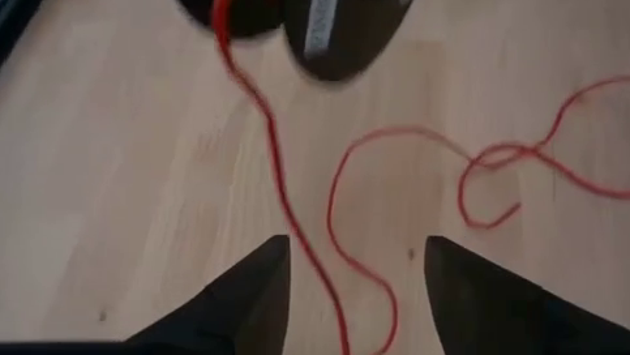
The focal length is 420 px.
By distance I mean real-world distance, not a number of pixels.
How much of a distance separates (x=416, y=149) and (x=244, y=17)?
176mm

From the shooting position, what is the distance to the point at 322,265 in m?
0.234

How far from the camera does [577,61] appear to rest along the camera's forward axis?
0.277 meters

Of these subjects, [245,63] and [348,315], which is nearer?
[348,315]

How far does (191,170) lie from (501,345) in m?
0.234

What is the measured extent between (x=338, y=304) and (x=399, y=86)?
0.488ft

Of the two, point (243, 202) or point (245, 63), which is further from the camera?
point (245, 63)

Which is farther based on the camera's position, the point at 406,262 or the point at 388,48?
the point at 388,48

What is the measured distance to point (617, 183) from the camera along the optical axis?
235mm

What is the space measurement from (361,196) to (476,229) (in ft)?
0.220

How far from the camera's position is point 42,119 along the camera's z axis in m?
0.308

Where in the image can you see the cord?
[279,193]

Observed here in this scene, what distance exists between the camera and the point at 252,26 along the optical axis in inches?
4.24

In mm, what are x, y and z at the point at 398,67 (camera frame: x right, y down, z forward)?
(58, -76, 291)

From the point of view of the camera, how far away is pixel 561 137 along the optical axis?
25.2cm

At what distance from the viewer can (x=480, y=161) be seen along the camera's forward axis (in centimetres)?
25.1

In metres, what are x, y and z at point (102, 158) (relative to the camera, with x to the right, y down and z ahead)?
(-0.143, -0.013, 0.285)

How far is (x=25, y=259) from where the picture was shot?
0.257 m
